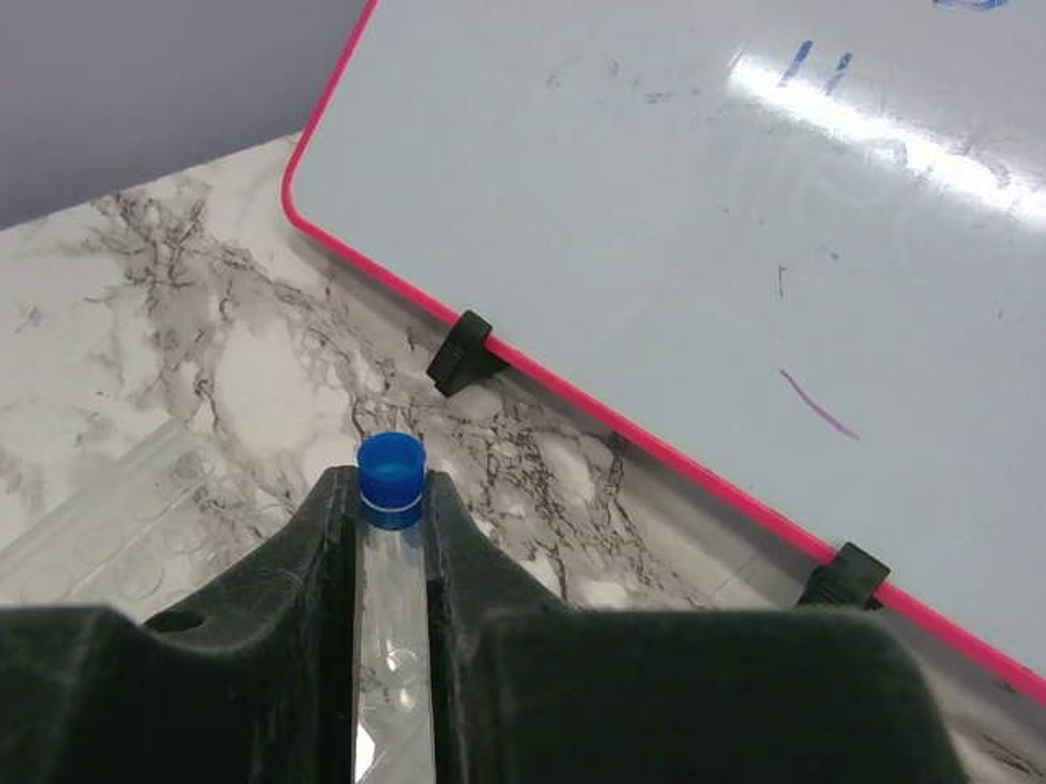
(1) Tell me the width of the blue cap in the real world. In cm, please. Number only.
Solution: 1.2
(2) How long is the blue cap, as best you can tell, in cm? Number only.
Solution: 1.9
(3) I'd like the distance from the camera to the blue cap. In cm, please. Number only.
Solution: 13.4
